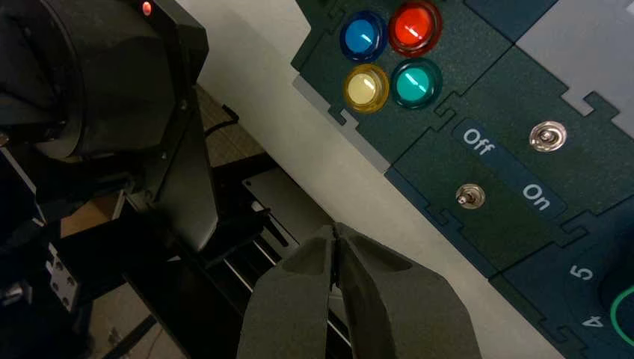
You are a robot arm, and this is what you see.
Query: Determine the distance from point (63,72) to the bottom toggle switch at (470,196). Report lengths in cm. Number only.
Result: 29.0
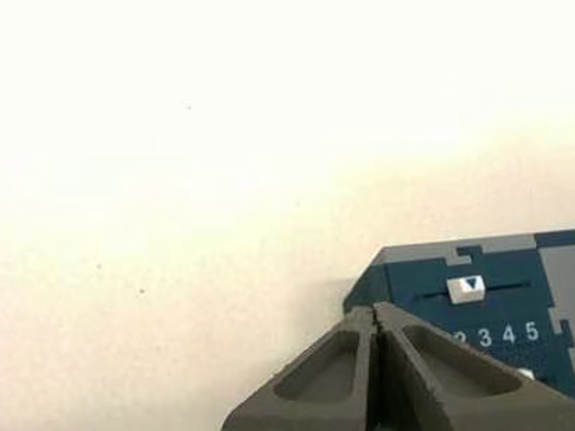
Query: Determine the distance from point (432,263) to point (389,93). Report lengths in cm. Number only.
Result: 20.0
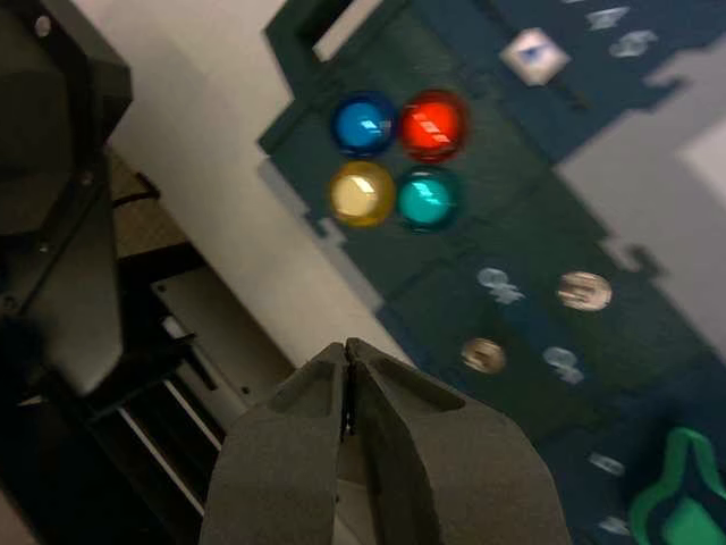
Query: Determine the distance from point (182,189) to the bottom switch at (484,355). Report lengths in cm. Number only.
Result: 27.3
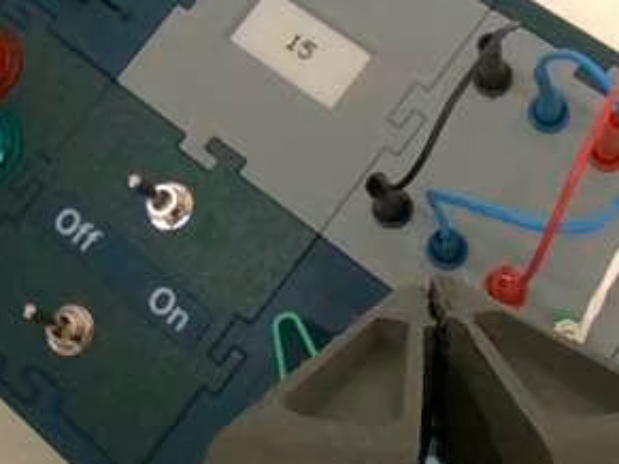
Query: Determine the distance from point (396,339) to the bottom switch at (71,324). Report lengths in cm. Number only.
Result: 23.0
